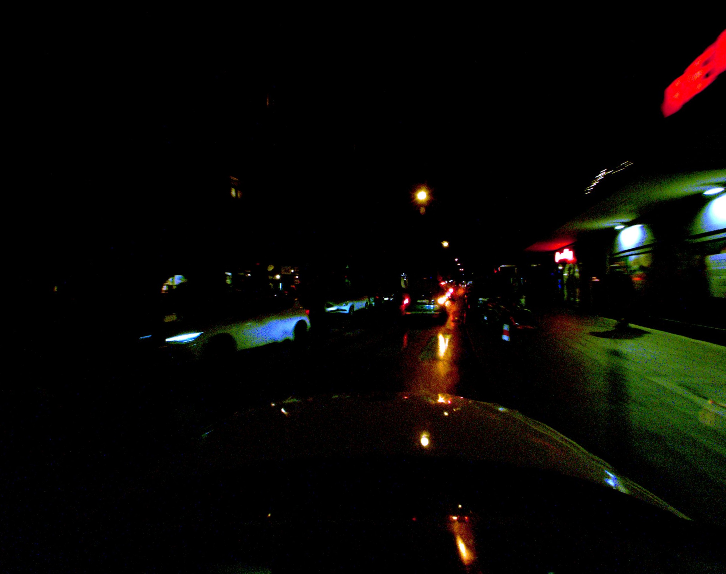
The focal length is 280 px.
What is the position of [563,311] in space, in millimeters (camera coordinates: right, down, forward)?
(9200, 1116, 12623)

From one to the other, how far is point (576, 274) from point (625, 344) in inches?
456

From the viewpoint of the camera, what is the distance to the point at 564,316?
11236mm

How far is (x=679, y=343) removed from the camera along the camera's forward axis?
5.89 m

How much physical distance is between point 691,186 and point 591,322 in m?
4.63

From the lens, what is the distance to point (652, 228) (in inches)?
317

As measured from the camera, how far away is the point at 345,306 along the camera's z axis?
16.1m

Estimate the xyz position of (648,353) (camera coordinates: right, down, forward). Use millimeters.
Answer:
(5569, 1286, 5347)

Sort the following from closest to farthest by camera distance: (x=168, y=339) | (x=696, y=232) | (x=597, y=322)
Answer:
(x=168, y=339)
(x=696, y=232)
(x=597, y=322)

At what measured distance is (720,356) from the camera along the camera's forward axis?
4.78 meters

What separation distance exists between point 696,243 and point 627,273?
1.77 metres

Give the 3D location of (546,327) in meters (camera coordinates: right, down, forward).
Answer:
(5.88, 1.30, 8.84)

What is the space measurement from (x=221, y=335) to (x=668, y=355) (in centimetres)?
875

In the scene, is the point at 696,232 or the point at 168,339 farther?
the point at 696,232

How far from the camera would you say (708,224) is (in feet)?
19.9

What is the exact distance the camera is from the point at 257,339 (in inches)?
268

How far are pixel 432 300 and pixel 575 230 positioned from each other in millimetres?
6515

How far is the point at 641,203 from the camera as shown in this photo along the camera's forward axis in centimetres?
751

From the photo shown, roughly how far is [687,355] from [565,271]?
13318 mm

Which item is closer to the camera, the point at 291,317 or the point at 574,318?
the point at 291,317

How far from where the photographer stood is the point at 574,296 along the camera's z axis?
51.4 feet

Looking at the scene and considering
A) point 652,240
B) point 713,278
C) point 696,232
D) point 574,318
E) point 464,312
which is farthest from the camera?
point 464,312

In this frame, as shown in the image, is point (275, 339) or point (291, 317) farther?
point (291, 317)
